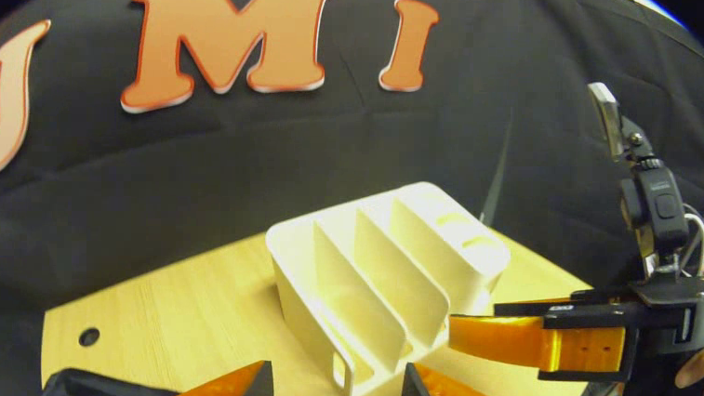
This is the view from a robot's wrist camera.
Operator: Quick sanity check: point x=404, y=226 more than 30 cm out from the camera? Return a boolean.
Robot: True
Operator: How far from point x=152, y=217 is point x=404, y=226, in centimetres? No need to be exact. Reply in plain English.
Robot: 49 cm or so.
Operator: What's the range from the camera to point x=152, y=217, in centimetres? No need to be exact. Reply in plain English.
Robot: 51 cm, roughly.
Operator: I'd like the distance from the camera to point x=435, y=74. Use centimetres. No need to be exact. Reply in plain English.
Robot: It's roughly 66 cm from the lens.
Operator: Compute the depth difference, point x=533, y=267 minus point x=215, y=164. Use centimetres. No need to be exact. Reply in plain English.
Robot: That's about 9 cm.
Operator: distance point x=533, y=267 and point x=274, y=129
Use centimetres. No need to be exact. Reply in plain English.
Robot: roughly 70 cm
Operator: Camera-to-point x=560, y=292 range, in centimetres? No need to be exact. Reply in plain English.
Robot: It's about 55 cm away.
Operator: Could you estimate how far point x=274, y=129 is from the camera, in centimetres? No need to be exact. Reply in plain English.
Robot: 58 cm or so.
